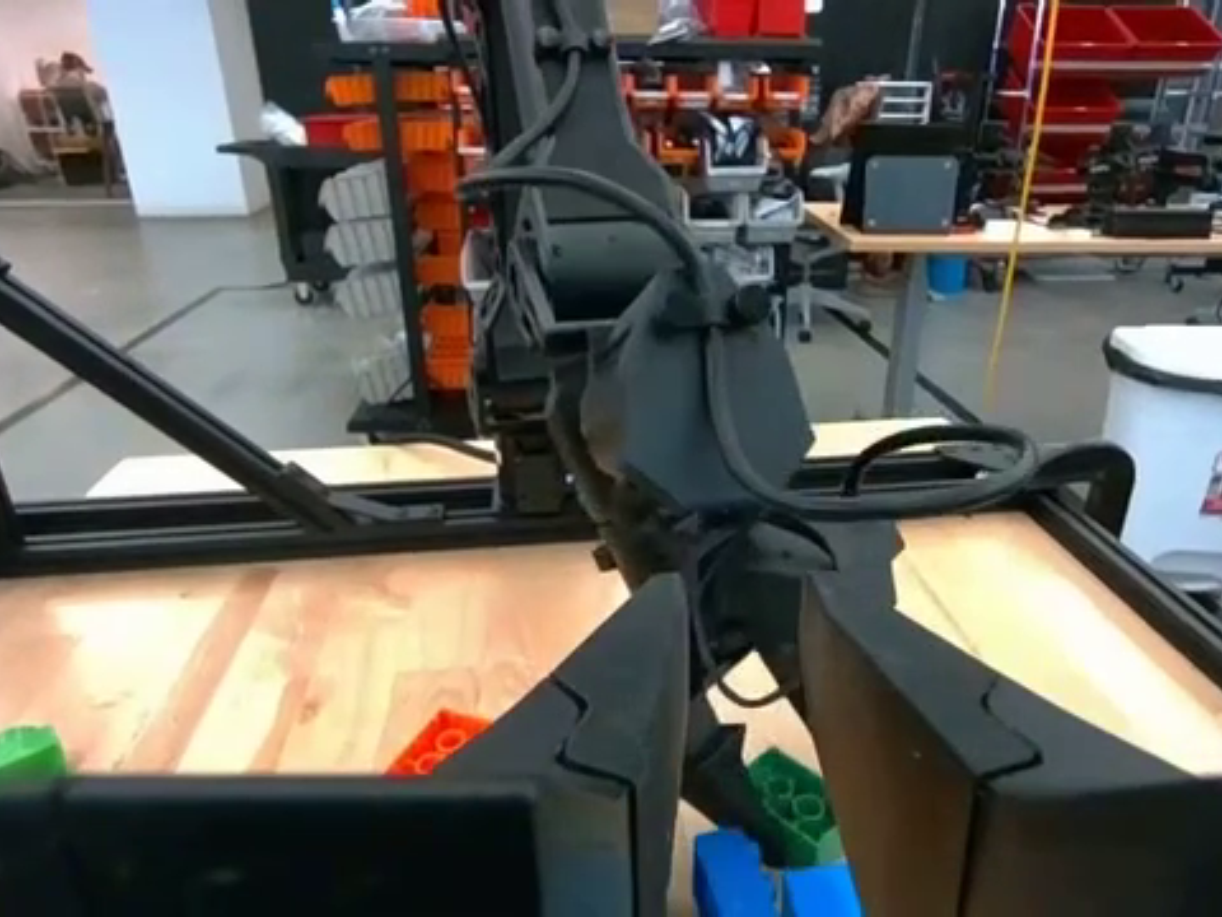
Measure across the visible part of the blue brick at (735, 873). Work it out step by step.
True size ≈ 2.7 cm
Endpoints: (693, 873), (765, 873)
Size in pixels = 765 − 693 = 72 px
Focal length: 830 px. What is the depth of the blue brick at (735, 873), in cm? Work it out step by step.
Distance from the camera = focal length × true size / size in pixels = 830 × 2.7 / 72 = 31.1 cm
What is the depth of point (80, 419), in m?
2.836
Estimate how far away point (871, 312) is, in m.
3.951
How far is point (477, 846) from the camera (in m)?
0.034
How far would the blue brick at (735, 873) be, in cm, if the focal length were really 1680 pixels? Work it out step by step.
Distance from the camera = focal length × true size / size in pixels = 1680 × 2.7 / 72 = 63.0 cm
